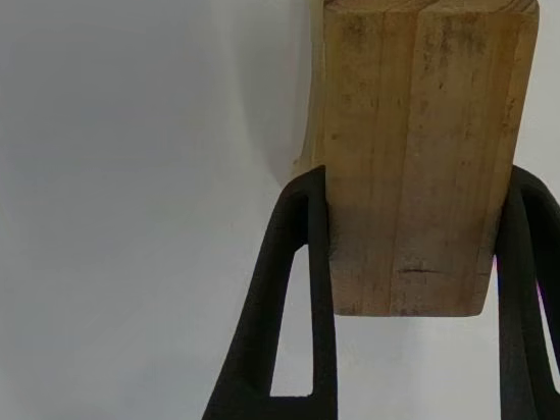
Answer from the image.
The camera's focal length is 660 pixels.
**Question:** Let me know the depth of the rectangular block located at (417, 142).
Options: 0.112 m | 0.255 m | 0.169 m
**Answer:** 0.112 m

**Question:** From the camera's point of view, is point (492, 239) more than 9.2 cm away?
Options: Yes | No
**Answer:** Yes

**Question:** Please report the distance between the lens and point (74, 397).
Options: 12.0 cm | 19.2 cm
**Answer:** 19.2 cm

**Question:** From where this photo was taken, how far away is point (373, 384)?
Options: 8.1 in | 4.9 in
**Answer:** 8.1 in

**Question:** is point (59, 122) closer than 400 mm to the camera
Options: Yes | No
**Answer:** Yes

